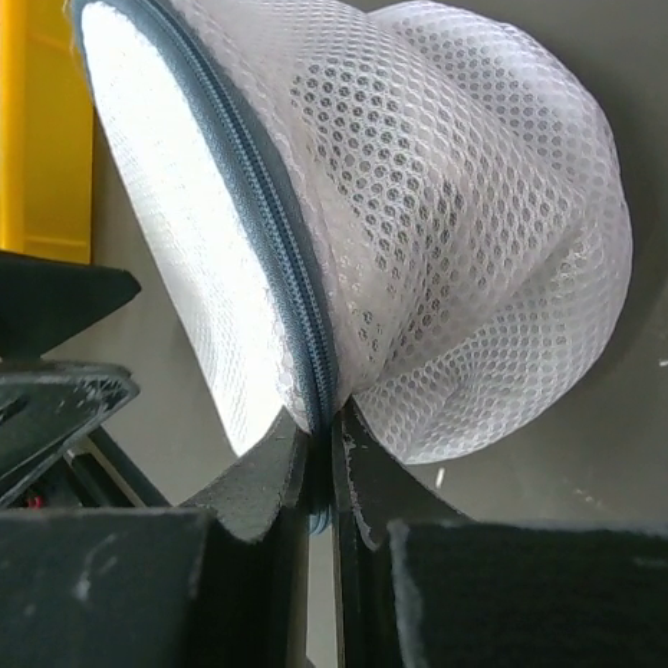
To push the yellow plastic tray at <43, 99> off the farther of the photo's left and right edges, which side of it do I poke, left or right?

Left

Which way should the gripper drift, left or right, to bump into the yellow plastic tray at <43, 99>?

Left

